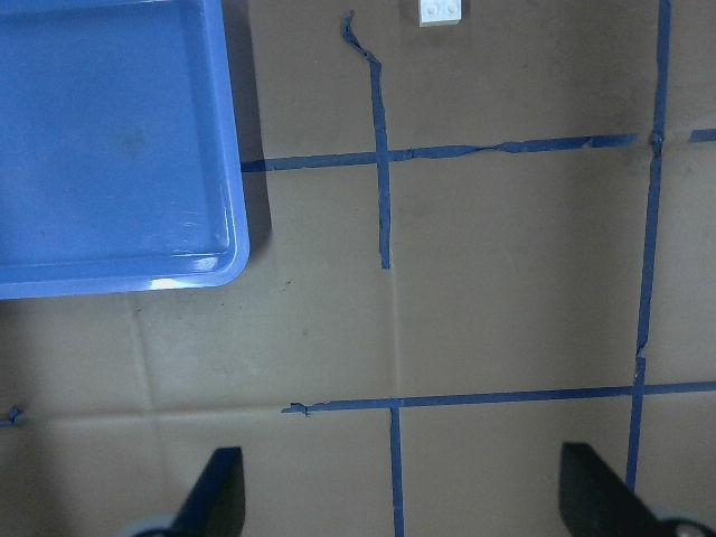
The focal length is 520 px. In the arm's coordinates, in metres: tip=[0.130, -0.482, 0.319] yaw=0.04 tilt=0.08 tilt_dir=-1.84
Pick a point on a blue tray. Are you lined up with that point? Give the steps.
Blue tray: at (123, 195)
Spot straight below the gripper: (382, 264)
Gap right in the image: about -0.233 m
Gap up in the image: about 0.068 m
Image right, in the arm's axes = (cos(yaw), sin(yaw)) = (cos(0.04), sin(0.04)) = (0.999, 0.040)
Image up, in the arm's axes = (-sin(yaw), cos(yaw)) = (-0.040, 0.999)
Move = gap right * image right + gap up * image up = -0.233 * (0.999, 0.040) + 0.068 * (-0.040, 0.999) = (-0.235, 0.059) m
Goal = tip + move = (0.130, -0.482) + (-0.235, 0.059) = (-0.105, -0.423) m
Distance to move = sqrt((-0.235)^2 + 0.059^2) = 0.242 m
Lined up (within 0.02 m)? 0.242 >= 0.02, so no
